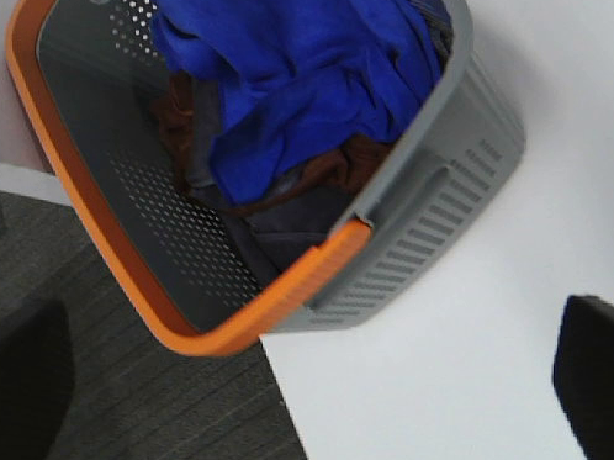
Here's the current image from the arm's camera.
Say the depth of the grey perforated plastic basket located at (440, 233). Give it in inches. 17.1
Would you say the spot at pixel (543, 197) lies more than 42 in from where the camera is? no
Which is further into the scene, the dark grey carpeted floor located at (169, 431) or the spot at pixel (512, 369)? dark grey carpeted floor located at (169, 431)
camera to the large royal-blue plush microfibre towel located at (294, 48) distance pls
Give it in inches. 19.9
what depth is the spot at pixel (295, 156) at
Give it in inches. 19.1
